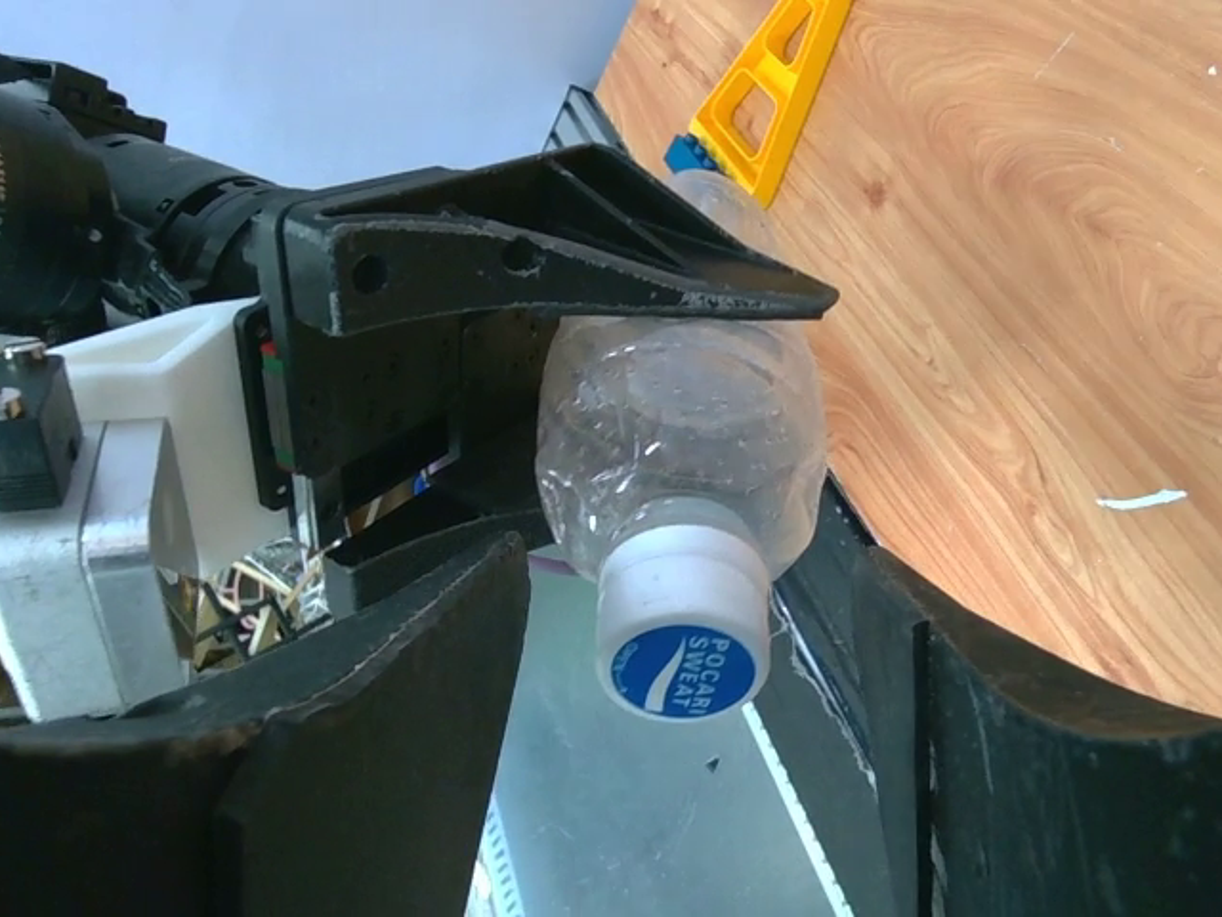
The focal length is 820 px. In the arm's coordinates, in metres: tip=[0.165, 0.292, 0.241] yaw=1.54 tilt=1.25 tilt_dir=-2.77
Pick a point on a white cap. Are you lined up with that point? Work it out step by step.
White cap: at (684, 581)
Where the gripper would land, going straight down: (686, 552)
Offset right in the picture: about 0.012 m
Offset up in the picture: about -0.006 m
Picture right, in the arm's axes = (cos(yaw), sin(yaw)) = (cos(1.54), sin(1.54)) = (0.031, 1.000)
Picture up, in the arm's axes = (-sin(yaw), cos(yaw)) = (-1.000, 0.031)
Move = offset right * picture right + offset up * picture up = 0.012 * (0.031, 1.000) + (-0.006) * (-1.000, 0.031) = (0.006, 0.012) m
Target = tip + move = (0.165, 0.292) + (0.006, 0.012) = (0.171, 0.304) m
Length of the move = sqrt(0.006^2 + 0.012^2) = 0.013 m
Lined up (within 0.02 m)? 0.013 < 0.02, so yes
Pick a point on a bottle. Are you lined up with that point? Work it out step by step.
Bottle: at (678, 425)
Where the gripper would land, going straight down: (686, 552)
Offset right in the picture: about -0.006 m
Offset up in the picture: about 0.026 m
Picture right, in the arm's axes = (cos(yaw), sin(yaw)) = (cos(1.54), sin(1.54)) = (0.031, 1.000)
Picture up, in the arm's axes = (-sin(yaw), cos(yaw)) = (-1.000, 0.031)
Move = offset right * picture right + offset up * picture up = -0.006 * (0.031, 1.000) + 0.026 * (-1.000, 0.031) = (-0.026, -0.005) m
Target = tip + move = (0.165, 0.292) + (-0.026, -0.005) = (0.139, 0.287) m
Length of the move = sqrt((-0.026)^2 + (-0.005)^2) = 0.026 m
Lined up (within 0.02 m)? 0.026 >= 0.02, so no
